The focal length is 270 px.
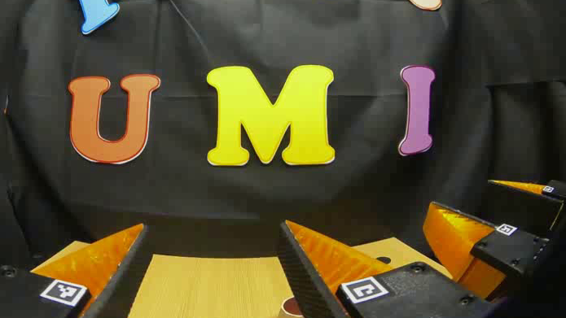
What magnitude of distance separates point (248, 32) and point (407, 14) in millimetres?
559

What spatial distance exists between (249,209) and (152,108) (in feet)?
1.317

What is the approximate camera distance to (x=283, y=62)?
0.646m

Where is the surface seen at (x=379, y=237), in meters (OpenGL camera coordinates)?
(0.325, -0.299, -0.774)

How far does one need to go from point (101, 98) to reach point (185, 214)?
44.4 cm

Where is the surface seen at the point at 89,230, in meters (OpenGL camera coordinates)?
(-0.546, -0.276, -0.583)

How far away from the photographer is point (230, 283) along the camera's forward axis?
21.82 inches

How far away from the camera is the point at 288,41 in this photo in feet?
2.121

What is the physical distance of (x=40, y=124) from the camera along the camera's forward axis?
1.628 ft

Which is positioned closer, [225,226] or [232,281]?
[232,281]

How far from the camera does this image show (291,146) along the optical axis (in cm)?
67.5

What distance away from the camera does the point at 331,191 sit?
2.293 ft

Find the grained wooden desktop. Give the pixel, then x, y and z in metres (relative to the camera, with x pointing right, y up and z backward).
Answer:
(188, 285), at (-0.195, -0.351, -0.514)

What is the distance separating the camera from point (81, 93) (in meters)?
0.550

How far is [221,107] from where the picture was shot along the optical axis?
2.067ft

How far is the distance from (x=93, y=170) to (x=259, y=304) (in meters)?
0.582

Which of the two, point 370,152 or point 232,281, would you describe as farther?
point 370,152
